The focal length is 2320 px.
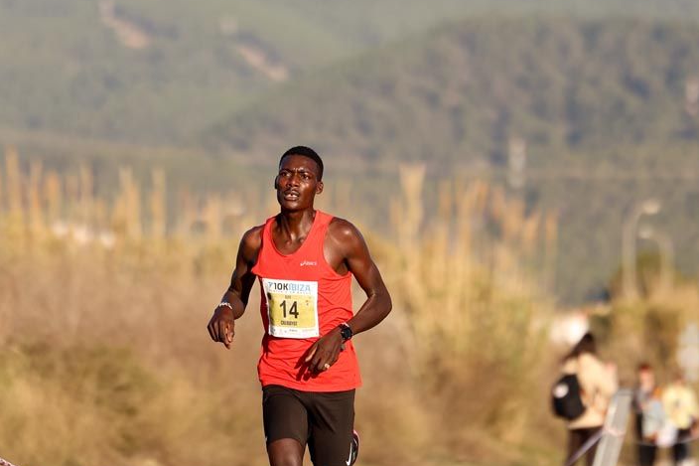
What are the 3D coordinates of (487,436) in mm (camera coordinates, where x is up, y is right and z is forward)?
(-3268, 2209, 37162)

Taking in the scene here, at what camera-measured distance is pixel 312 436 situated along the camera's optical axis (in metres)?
10.5

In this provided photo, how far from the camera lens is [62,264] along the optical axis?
27.7 metres

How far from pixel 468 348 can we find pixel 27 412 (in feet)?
50.8

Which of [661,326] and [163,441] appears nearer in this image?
[163,441]

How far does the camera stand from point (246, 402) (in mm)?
28173

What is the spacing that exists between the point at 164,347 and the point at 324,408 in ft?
57.6

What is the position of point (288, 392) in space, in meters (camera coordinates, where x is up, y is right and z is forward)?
(-0.71, -0.27, 10.31)

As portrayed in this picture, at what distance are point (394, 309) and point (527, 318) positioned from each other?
328 cm

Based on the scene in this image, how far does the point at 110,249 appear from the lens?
34.1 meters

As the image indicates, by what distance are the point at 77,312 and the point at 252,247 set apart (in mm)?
15502

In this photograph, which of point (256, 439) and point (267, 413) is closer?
point (267, 413)

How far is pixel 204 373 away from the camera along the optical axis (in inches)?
1101

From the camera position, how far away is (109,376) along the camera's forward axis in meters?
25.4

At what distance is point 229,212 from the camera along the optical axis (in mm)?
45168

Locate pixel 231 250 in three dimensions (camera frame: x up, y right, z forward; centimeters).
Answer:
(-28, -187, 3678)

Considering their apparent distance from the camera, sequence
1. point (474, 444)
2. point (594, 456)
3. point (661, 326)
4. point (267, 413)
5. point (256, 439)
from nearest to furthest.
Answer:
1. point (267, 413)
2. point (594, 456)
3. point (256, 439)
4. point (474, 444)
5. point (661, 326)

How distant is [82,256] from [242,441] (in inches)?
131

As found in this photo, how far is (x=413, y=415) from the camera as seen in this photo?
32.1 metres

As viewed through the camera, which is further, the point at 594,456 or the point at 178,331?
the point at 178,331

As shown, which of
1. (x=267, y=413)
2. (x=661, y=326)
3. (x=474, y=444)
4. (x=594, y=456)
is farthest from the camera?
(x=661, y=326)

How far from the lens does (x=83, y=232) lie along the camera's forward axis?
122 ft

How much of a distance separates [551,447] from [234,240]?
6573 millimetres
